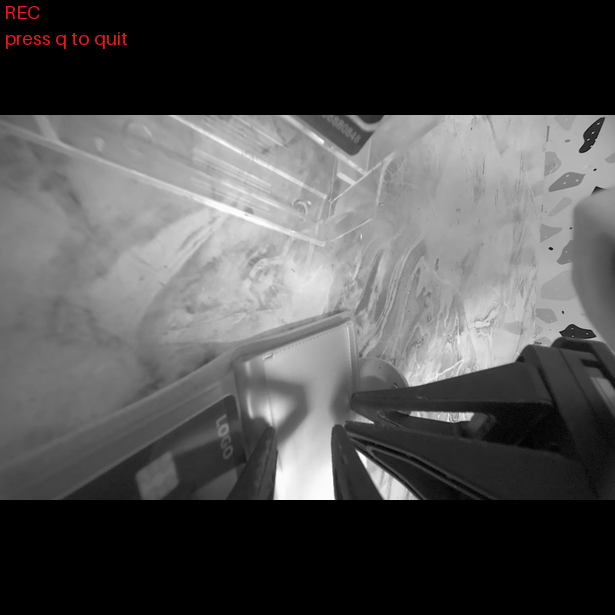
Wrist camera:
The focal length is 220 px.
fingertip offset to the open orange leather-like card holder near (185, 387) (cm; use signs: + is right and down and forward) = (-4.1, -3.2, -0.2)
